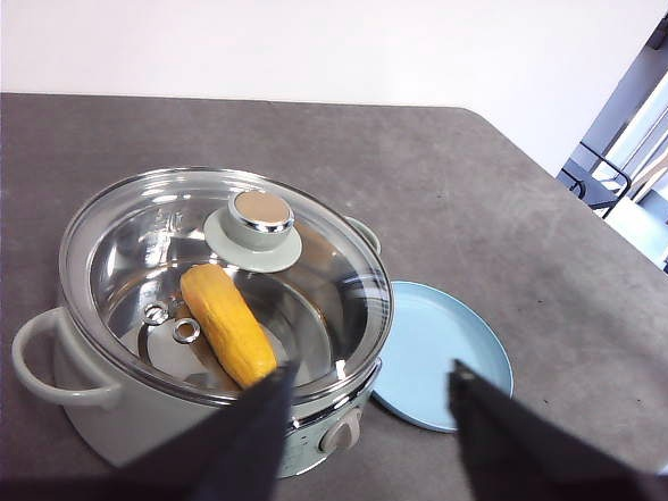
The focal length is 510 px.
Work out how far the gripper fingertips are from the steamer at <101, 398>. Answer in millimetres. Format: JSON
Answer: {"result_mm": 238}
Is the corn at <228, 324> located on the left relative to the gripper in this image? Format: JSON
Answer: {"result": true}
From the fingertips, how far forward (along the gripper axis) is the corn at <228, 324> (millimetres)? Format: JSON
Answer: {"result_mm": 261}
